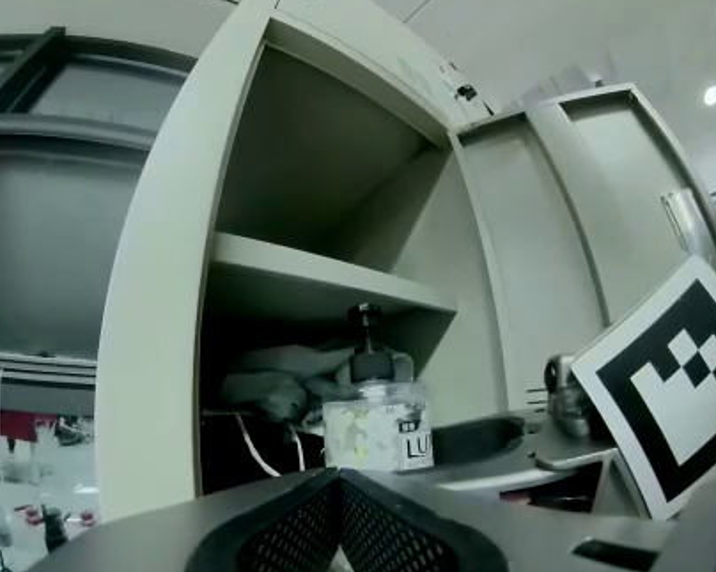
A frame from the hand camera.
3D dist the bottle @ (376, 427) to point (346, 153) (meters) ... 0.363
nearer item, the bottle @ (376, 427) vs point (117, 208) ... bottle @ (376, 427)
camera depth of point (571, 388) (meters) ... 0.103
point (132, 356) to point (298, 356) dist (meters) ... 0.258
